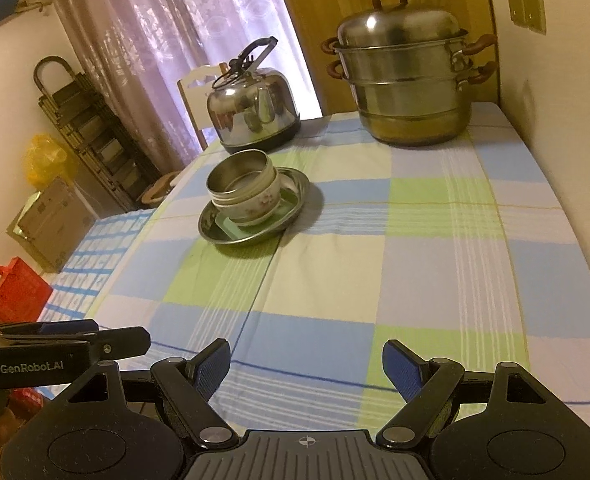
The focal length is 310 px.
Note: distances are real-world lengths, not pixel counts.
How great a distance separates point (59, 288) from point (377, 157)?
1564 mm

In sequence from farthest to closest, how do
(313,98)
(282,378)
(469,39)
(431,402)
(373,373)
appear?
(313,98) > (469,39) > (282,378) > (373,373) > (431,402)

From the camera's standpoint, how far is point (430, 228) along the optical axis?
409mm

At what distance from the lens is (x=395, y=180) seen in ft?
1.692

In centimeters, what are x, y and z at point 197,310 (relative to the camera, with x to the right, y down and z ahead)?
(-14.5, 10.3, 43.9)

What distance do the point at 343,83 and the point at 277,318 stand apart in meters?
0.658

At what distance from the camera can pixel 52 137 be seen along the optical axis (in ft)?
5.167

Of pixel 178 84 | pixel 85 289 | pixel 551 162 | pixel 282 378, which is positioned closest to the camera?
pixel 282 378

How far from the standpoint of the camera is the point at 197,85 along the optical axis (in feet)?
5.501

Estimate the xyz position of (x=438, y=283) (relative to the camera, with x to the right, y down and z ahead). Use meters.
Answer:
(0.170, 0.049, 0.341)

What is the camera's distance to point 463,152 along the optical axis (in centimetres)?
51.7

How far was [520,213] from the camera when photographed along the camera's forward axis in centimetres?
36.9

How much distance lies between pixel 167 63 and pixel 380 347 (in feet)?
6.694

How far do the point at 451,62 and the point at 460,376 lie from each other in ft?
1.816

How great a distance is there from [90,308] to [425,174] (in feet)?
2.287

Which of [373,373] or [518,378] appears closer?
[518,378]

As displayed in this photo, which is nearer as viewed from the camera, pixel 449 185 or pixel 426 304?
pixel 426 304

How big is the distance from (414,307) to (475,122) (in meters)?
0.513

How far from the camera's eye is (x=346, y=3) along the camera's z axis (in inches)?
23.31

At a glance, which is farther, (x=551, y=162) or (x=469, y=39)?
(x=469, y=39)

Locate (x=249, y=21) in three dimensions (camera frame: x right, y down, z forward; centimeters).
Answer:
(-25.2, -119.3, 138.4)

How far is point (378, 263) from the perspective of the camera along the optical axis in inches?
15.55

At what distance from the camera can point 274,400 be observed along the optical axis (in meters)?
0.301
